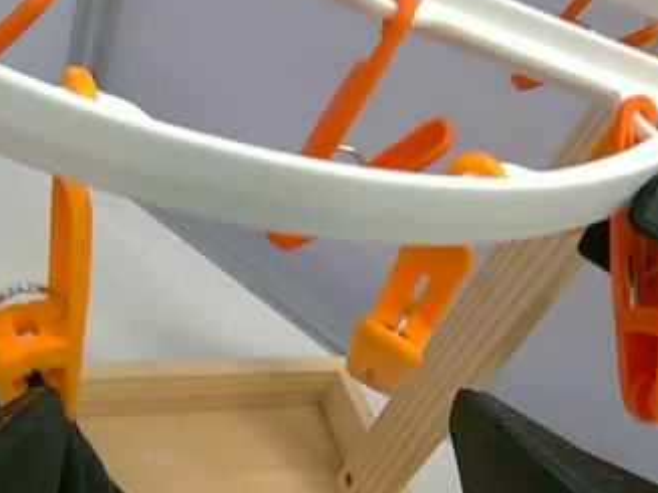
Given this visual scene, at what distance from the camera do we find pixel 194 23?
789mm

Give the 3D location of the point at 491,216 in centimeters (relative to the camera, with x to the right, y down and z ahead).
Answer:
(3.1, -0.6, 15.4)

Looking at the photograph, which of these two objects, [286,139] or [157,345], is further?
[286,139]

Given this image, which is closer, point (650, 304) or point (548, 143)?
point (650, 304)

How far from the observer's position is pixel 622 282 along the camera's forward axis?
184mm

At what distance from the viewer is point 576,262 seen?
16.86 inches

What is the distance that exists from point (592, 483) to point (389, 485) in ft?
1.61

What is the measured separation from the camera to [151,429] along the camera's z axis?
1.962 ft

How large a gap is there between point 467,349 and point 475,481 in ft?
1.18

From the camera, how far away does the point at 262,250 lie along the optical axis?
2.712 ft

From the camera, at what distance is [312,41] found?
728 millimetres

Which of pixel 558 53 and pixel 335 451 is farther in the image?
pixel 335 451

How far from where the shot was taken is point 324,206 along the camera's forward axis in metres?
0.14

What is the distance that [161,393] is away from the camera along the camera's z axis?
1.988 ft

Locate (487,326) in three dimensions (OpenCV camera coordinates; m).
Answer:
(0.094, 0.049, 0.472)

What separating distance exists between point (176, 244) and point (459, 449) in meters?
0.66

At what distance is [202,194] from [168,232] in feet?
2.21

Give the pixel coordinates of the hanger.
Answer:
[232, 192]
